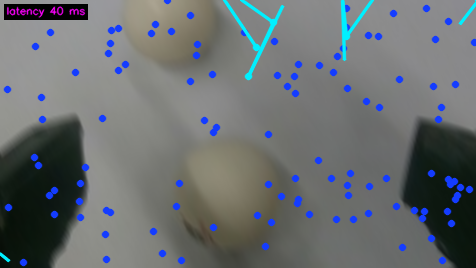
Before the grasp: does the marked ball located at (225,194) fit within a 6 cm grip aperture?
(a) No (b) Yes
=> (b)
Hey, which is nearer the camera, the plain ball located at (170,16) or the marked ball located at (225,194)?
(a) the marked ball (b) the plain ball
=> (a)
